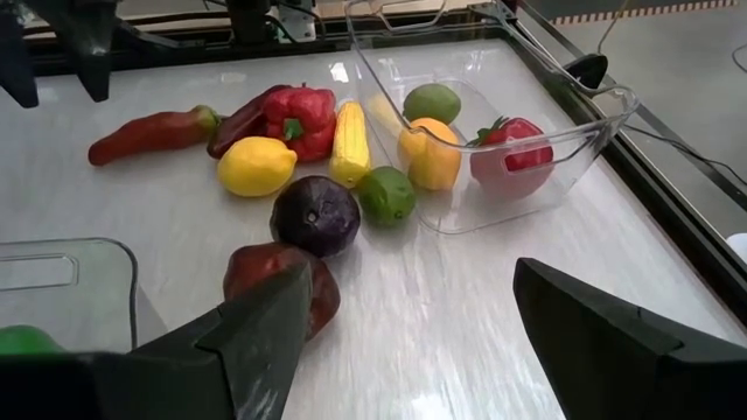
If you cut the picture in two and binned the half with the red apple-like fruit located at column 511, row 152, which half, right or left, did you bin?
Right.
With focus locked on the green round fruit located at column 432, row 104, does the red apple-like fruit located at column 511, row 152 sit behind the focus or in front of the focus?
In front of the focus.
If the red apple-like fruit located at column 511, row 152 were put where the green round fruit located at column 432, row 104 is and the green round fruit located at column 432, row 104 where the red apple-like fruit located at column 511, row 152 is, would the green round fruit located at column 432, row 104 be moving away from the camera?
No.
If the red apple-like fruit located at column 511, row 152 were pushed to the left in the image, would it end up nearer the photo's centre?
Yes.
